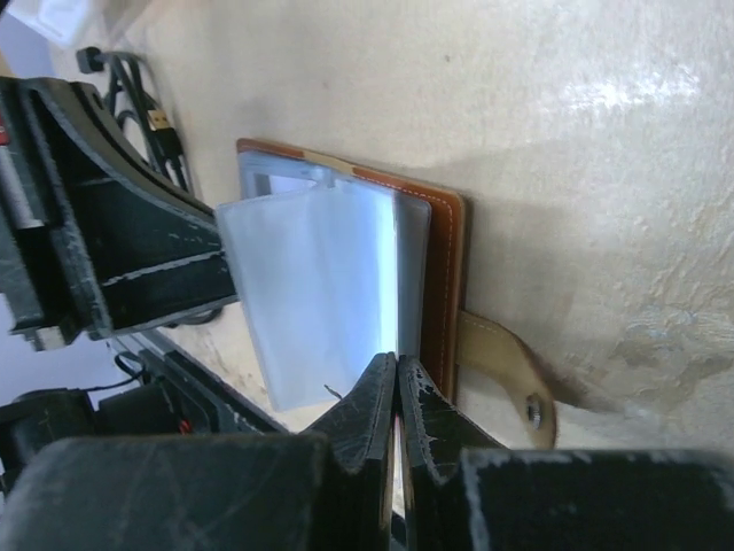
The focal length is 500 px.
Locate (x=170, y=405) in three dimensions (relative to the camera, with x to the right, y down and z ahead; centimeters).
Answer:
(-18.2, 12.2, 47.6)

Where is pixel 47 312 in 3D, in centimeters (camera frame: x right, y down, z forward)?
(-11.7, 1.4, 19.1)

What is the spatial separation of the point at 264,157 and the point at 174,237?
5.9 cm

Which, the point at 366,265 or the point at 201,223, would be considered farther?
the point at 201,223

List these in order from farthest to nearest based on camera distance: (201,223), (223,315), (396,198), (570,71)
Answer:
(223,315) → (201,223) → (396,198) → (570,71)

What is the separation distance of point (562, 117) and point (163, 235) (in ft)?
0.528

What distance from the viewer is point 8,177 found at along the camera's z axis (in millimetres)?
181

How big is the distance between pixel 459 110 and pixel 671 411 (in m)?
0.107

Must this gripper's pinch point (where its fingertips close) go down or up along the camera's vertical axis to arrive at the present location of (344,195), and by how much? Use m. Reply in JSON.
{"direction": "up", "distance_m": 0.059}

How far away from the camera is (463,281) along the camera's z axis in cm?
17.3

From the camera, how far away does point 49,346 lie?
0.191 m

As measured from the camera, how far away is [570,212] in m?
0.135

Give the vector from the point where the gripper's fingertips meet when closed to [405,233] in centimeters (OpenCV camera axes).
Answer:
(0.4, -4.2, 2.1)

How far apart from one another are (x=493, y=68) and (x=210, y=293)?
149mm

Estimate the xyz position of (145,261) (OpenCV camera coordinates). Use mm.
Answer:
(-91, -6, 212)

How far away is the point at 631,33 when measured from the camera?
11.2cm

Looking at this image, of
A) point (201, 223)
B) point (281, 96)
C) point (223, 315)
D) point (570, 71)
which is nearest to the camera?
point (570, 71)

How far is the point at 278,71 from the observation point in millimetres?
234

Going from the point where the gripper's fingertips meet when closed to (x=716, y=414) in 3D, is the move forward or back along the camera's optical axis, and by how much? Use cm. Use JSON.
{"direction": "back", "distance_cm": 3.2}

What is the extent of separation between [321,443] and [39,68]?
2.473ft

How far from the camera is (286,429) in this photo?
334mm

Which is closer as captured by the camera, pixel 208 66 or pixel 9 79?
pixel 9 79

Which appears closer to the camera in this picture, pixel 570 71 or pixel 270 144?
pixel 570 71

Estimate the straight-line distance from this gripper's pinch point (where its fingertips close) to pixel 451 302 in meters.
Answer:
0.038

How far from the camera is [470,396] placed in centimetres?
18.5

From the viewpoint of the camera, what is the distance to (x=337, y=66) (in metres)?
0.199
